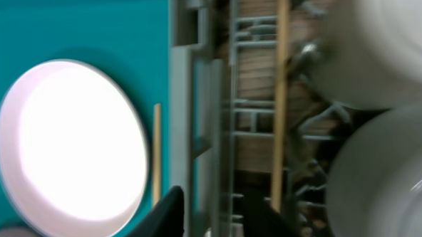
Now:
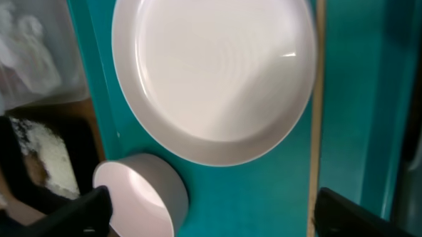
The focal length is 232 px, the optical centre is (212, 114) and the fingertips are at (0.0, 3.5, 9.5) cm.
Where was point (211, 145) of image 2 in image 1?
[82, 224]
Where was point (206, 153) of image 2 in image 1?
[75, 232]
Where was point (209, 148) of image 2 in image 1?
[80, 226]
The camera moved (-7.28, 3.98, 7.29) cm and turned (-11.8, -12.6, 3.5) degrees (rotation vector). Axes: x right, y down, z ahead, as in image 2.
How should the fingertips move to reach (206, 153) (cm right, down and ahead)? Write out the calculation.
Same point in image 1: (75, 232)
Lens distortion: small
Corrected for the turn = (75, 232) rotated by (11.8, 12.6, -3.5) degrees = (149, 175)
Parallax in x = 149 − 206 = -57 px
Pixels from centre = 149 − 212 = -63 px
Depth = (focal length × move right − pixels from centre × move ahead) / parallax = (232 × (-7.28) − (-63) × 7.29) / (-57) = (-1688.96 − (-459.27)) / (-57) = -1229.69 / (-57) = 21.6 cm
Right of the camera = (x − centre x) × depth / focal length = (206 − 212) × 21.6 / 232 = -0.6 cm
Down from the camera = (y − centre y) × depth / focal length = (153 − 114) × 21.6 / 232 = 3.6 cm
From the fingertips = (right, down, depth) − fingertips = (-0.6, 3.6, 21.6) − (0.0, 3.5, 9.5) = (-0.6, 0.1, 12.1) cm
Between the fingers? no
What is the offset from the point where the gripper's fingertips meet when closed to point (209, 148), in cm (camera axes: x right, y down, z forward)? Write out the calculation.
Same point in image 1: (80, 226)
Lens distortion: small
Corrected for the turn = (80, 226) rotated by (11.8, 12.6, -3.5) degrees = (152, 170)
Parallax in x = 152 − 209 = -57 px
Pixels from centre = 152 − 212 = -60 px
Depth = (focal length × move right − pixels from centre × move ahead) / parallax = (232 × (-7.28) − (-60) × 7.29) / (-57) = (-1688.96 − (-437.4)) / (-57) = -1251.56 / (-57) = 22.0 cm
Right of the camera = (x − centre x) × depth / focal length = (209 − 212) × 22.0 / 232 = -0.3 cm
Down from the camera = (y − centre y) × depth / focal length = (148 − 114) × 22.0 / 232 = 3.2 cm
From the fingertips = (right, down, depth) − fingertips = (-0.3, 3.2, 22.0) − (0.0, 3.5, 9.5) = (-0.3, -0.3, 12.5) cm
Between the fingers? no
